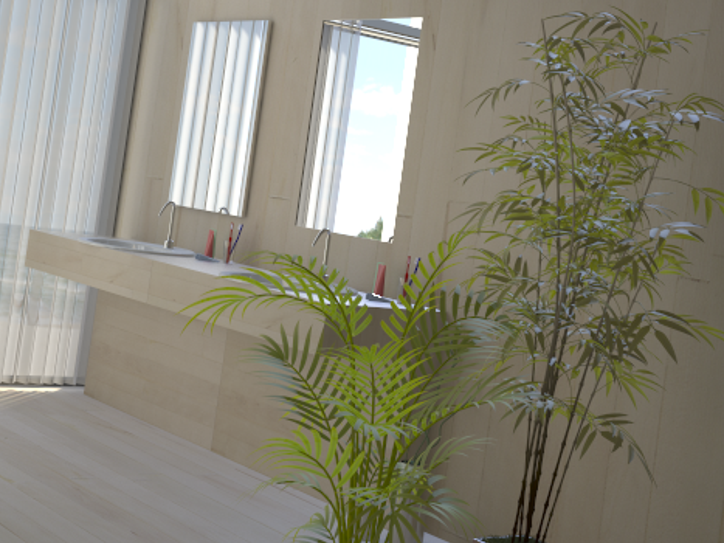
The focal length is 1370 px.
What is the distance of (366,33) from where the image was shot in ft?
17.8

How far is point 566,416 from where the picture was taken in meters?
4.08

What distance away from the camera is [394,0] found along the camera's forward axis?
17.4 ft

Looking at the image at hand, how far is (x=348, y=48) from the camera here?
18.1 feet

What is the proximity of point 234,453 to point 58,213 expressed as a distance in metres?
1.71

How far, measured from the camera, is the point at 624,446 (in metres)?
4.24

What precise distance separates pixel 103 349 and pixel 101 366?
3.2 inches

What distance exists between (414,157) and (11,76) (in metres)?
2.31

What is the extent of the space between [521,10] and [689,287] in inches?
48.4

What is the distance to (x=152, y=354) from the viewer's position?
6294 millimetres

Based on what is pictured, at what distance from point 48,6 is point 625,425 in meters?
3.66

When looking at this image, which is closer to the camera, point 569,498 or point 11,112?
point 569,498

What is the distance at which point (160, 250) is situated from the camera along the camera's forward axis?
6.22 metres

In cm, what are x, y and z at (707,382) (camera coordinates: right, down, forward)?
(100, 32, 401)

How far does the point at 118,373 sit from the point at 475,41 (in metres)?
2.60

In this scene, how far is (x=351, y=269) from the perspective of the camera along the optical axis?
212 inches

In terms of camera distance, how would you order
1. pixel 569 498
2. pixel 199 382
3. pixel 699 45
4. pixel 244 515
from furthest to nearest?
pixel 199 382
pixel 244 515
pixel 569 498
pixel 699 45

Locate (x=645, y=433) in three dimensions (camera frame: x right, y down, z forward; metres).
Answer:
(0.86, 0.48, 4.18)

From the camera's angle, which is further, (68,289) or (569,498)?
(68,289)

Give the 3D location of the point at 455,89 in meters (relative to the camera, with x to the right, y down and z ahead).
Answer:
(0.34, -0.67, 4.98)

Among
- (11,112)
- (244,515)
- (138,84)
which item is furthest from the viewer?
(138,84)

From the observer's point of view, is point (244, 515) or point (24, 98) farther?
point (24, 98)

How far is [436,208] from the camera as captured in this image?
5.01 meters
